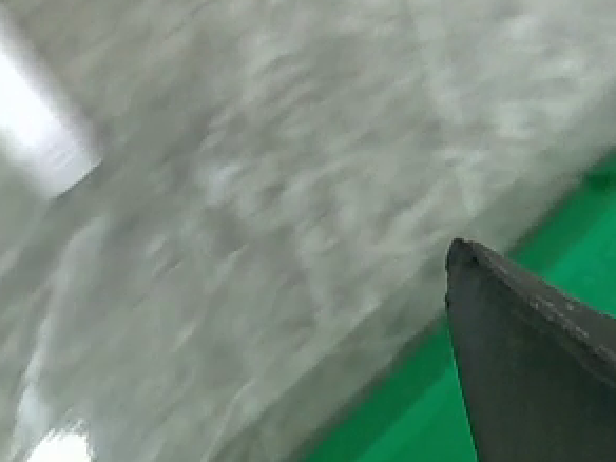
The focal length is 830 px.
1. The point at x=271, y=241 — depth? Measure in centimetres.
41.9
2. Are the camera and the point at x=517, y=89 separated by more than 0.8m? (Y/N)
N.
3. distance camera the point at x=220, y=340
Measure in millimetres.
409
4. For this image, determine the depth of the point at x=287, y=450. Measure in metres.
0.425
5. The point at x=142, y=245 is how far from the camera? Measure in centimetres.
39.1
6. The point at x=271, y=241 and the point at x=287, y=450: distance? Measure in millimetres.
105
